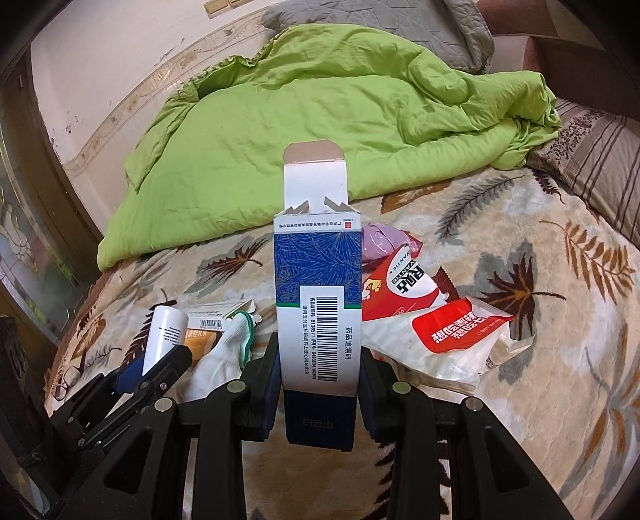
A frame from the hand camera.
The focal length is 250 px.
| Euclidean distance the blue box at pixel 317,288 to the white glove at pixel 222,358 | 12.8 cm. |
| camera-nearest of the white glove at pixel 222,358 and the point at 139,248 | The white glove at pixel 222,358. |
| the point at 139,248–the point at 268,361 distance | 59.9 cm. |
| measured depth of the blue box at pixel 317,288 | 9.3 cm. |
